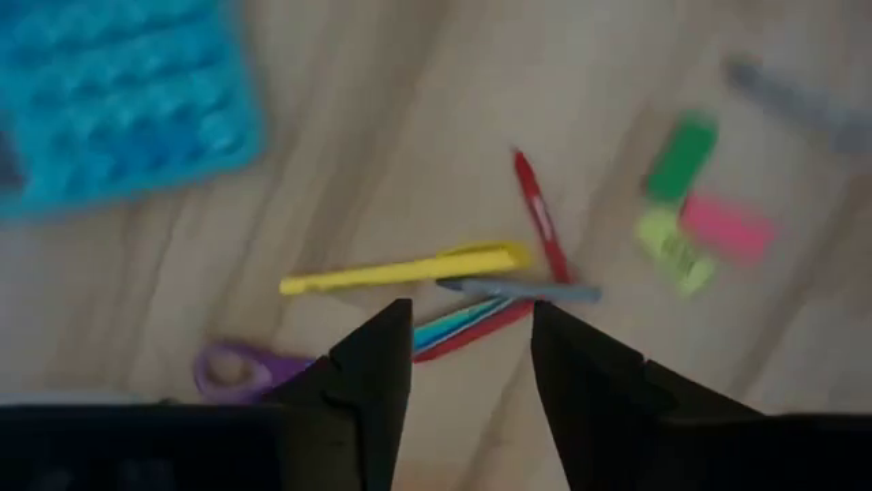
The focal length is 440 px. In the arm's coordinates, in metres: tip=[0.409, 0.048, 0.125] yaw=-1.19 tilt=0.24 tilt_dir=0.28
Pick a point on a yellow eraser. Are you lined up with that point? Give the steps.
Yellow eraser: pixel (683, 259)
Where the gripper would land: (453, 259)
Gap right in the image ≈ 0.129 m
Gap up in the image ≈ -0.002 m
Image right, in the arm's axes = (cos(yaw), sin(yaw)) = (cos(-1.19), sin(-1.19)) = (0.372, -0.928)
Image up, in the arm's axes = (-sin(yaw), cos(yaw)) = (0.928, 0.372)
Move = gap right × image right + gap up × image up = 0.129 × (0.372, -0.928) + (-0.002) × (0.928, 0.372) = (0.046, -0.120) m
New position = tip + move = (0.409, 0.048) + (0.046, -0.120) = (0.455, -0.072) m
Length of the move = √(0.046² + (-0.120)²) = 0.129 m
Lined up (within 0.02 m)? 0.129 ≥ 0.02, so no
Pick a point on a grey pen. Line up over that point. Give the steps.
Grey pen: pixel (492, 287)
Where the gripper would land: (453, 259)
Gap right in the image ≈ 0.021 m
Gap up in the image ≈ -0.015 m
Image right, in the arm's axes = (cos(yaw), sin(yaw)) = (cos(-1.19), sin(-1.19)) = (0.372, -0.928)
Image up, in the arm's axes = (-sin(yaw), cos(yaw)) = (0.928, 0.372)
Move = gap right × image right + gap up × image up = 0.021 × (0.372, -0.928) + (-0.015) × (0.928, 0.372) = (-0.006, -0.025) m
New position = tip + move = (0.409, 0.048) + (-0.006, -0.025) = (0.403, 0.023) m
Length of the move = √((-0.006)² + (-0.025)²) = 0.026 m
Lined up already (within 0.02 m)? 0.026 ≥ 0.02, so no
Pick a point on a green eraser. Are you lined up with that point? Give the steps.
Green eraser: pixel (688, 149)
Where the gripper would land: (453, 259)
Gap right in the image ≈ 0.126 m
Gap up in the image ≈ 0.058 m
Image right, in the arm's axes = (cos(yaw), sin(yaw)) = (cos(-1.19), sin(-1.19)) = (0.372, -0.928)
Image up, in the arm's axes = (-sin(yaw), cos(yaw)) = (0.928, 0.372)
Move = gap right × image right + gap up × image up = 0.126 × (0.372, -0.928) + 0.058 × (0.928, 0.372) = (0.101, -0.095) m
New position = tip + move = (0.409, 0.048) + (0.101, -0.095) = (0.510, -0.047) m
Length of the move = √(0.101² + (-0.095)²) = 0.139 m
Lined up (within 0.02 m)? 0.139 ≥ 0.02, so no
